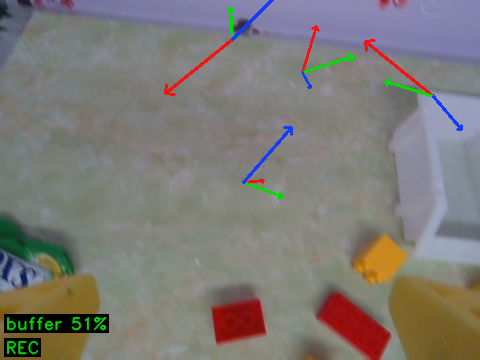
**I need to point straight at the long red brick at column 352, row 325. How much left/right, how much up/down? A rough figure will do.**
11 cm to the right and 19 cm down.

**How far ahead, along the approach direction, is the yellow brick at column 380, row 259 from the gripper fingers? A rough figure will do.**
About 16 cm along the axis.

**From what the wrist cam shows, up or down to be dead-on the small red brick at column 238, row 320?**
Down, in the image.

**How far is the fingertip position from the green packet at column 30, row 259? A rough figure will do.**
That's about 30 cm.

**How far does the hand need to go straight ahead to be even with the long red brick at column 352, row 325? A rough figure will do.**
Approximately 11 cm.

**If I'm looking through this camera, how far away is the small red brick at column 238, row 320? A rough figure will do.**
The camera is 28 cm from the small red brick at column 238, row 320.

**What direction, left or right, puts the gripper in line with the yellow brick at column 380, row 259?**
Right, no doubt.

